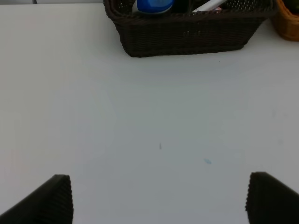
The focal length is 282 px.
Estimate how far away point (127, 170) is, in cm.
40.6
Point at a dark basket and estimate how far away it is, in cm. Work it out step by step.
Location: (187, 35)
Edges: (116, 28), (257, 28)
Span in the image = 257 - 116 = 141 px
Actual span: about 25.0 cm
Depth = focal length * actual span / span in the image = 282 * 25.0 / 141 = 50.0 cm
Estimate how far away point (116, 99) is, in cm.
47.7
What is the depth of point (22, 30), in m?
0.562
